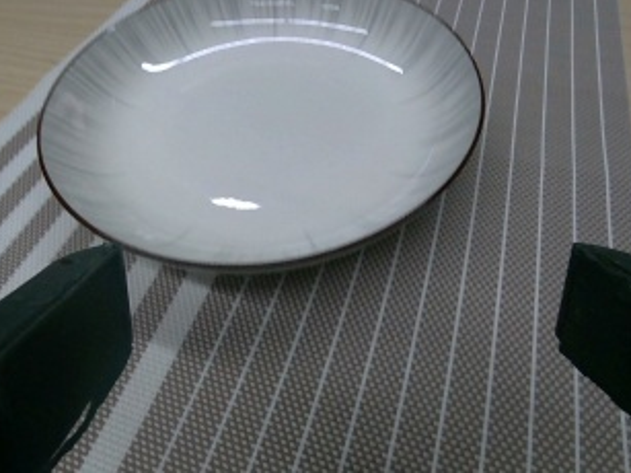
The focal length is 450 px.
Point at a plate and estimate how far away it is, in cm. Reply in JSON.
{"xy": [264, 116], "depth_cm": 22.3}
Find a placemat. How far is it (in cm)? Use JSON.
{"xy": [373, 362], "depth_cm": 14.8}
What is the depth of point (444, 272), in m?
0.167
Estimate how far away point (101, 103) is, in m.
0.207
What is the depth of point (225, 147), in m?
0.213
